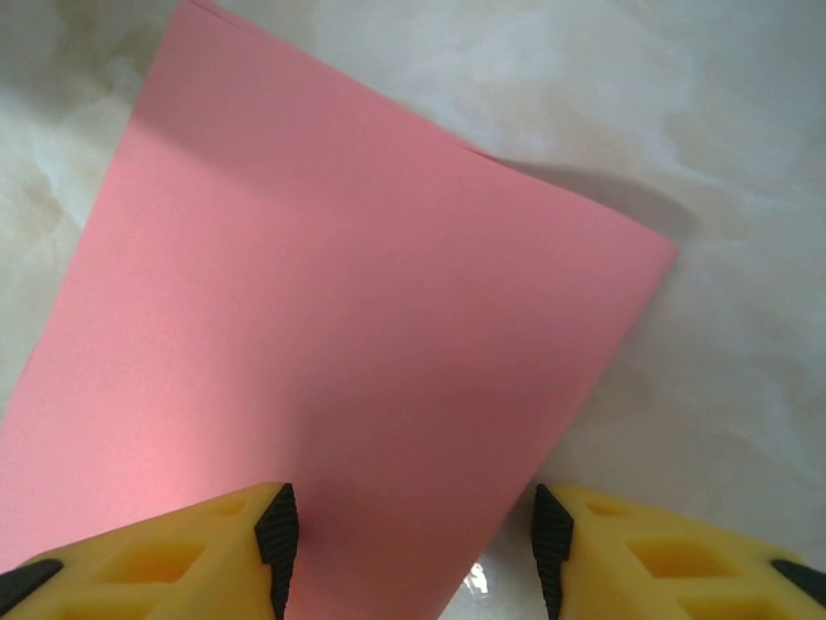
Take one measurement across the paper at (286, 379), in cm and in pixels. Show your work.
Real span ~ 9.7 cm
Edge pixels: (72, 269), (517, 498)
Span in pixels = sqrt((517 - 72)**2 + (498 - 269)**2) = 500 px
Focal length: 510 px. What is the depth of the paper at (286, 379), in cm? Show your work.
Depth = focal length * real span / span in pixels = 510 * 9.7 / 500 = 9.9 cm
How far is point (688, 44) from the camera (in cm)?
8.0
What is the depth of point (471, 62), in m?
0.085
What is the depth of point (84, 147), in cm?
9.6
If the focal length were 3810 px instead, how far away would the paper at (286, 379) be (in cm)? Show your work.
Depth = focal length * real span / span in pixels = 3810 * 9.7 / 500 = 73.9 cm
